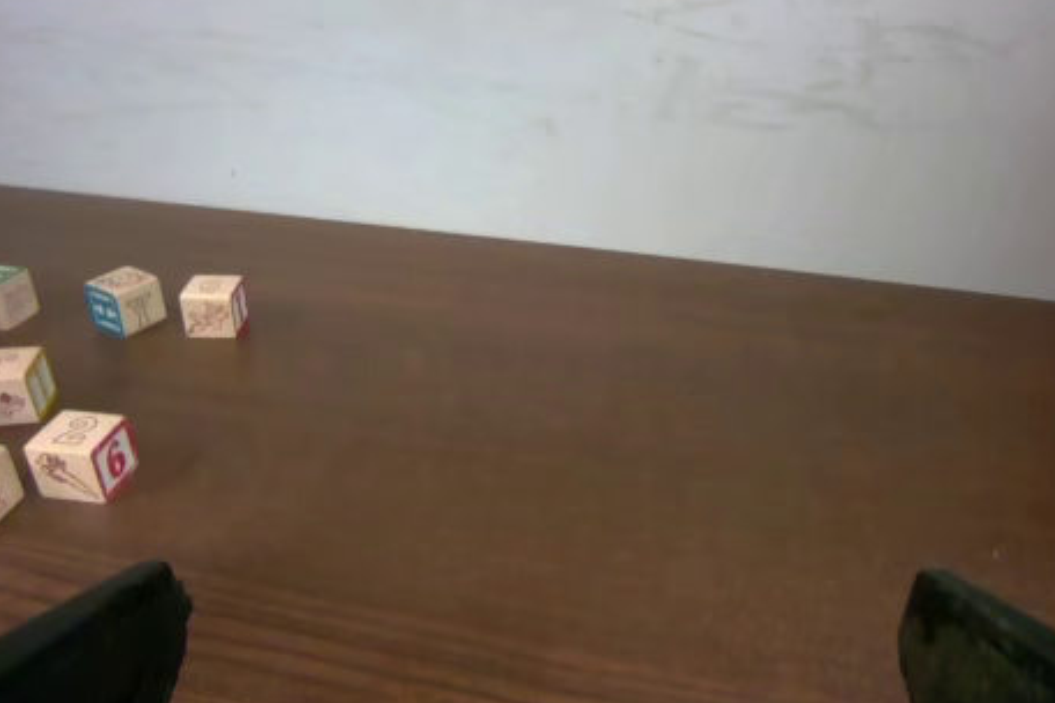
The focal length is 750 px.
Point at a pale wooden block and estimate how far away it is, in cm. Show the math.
Pixel: (79, 449)
Opposite edges: (82, 412), (82, 500)
Size in the image = 500 - 412 = 88 px
Physical size ≈ 4.0 cm
Distance from the camera = focal length · physical size / size in the image = 750 · 4.0 / 88 = 34.1 cm
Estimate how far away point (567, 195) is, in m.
0.609
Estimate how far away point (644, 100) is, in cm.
56.4
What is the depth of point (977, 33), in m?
0.507
